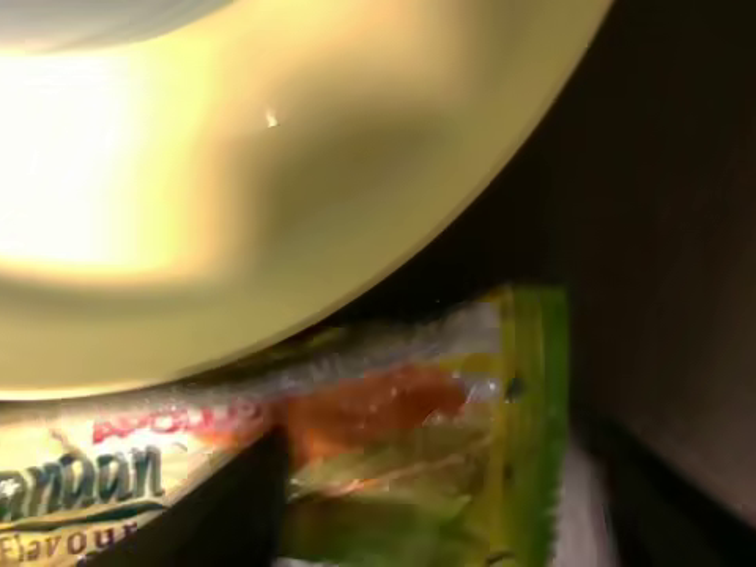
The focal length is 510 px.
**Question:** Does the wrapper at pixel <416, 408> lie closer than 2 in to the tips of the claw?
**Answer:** yes

